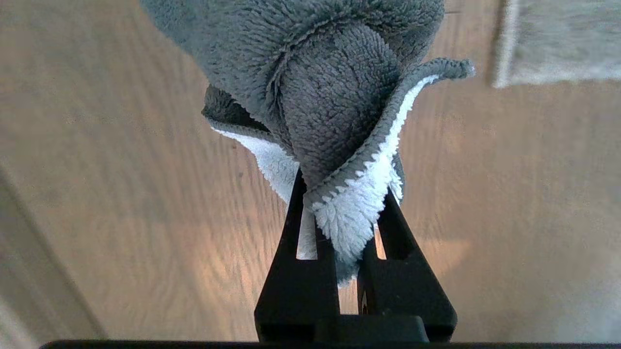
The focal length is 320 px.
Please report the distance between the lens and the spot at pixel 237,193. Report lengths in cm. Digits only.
28
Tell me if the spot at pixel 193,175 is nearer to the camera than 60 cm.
yes
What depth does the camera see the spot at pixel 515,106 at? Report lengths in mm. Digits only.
245
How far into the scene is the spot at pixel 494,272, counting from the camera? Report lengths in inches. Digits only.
13
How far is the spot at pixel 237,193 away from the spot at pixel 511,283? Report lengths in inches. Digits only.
12
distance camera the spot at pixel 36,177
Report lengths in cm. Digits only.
26
